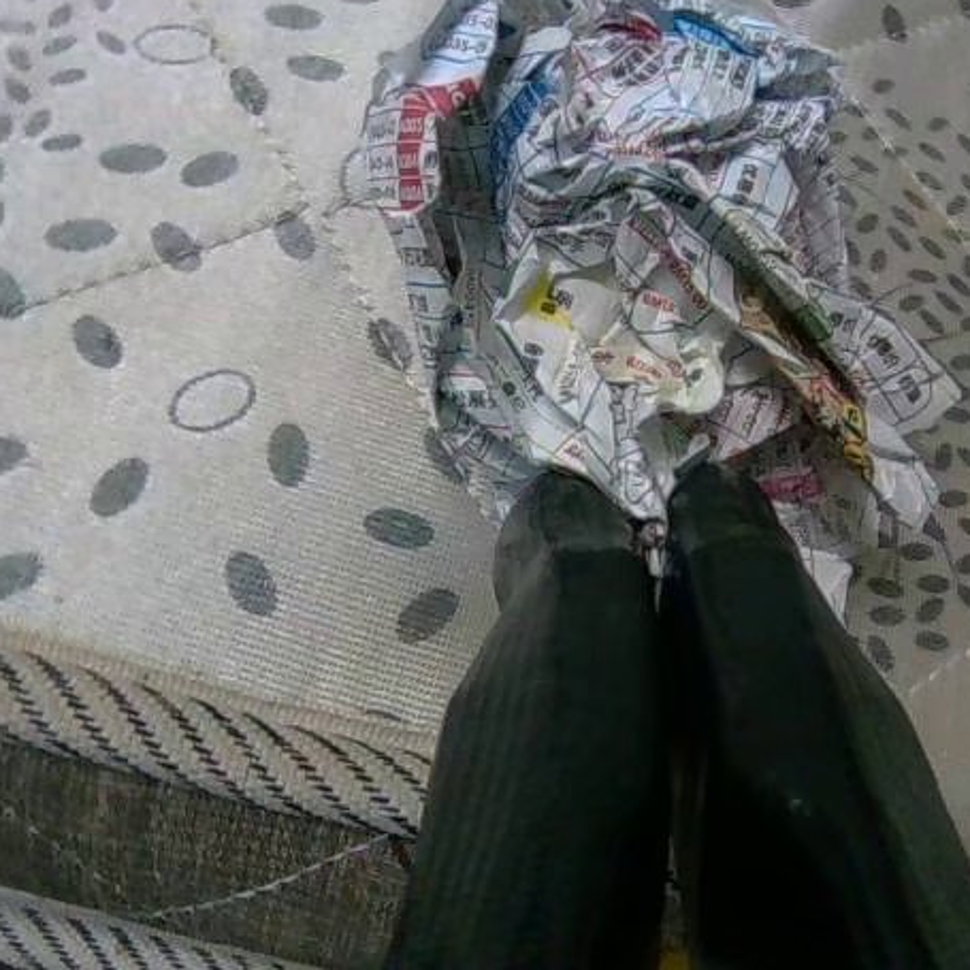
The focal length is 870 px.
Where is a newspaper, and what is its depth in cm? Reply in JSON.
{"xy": [597, 175], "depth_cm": 10.0}
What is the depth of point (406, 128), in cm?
9.9
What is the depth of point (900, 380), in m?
0.11
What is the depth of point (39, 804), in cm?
9.4
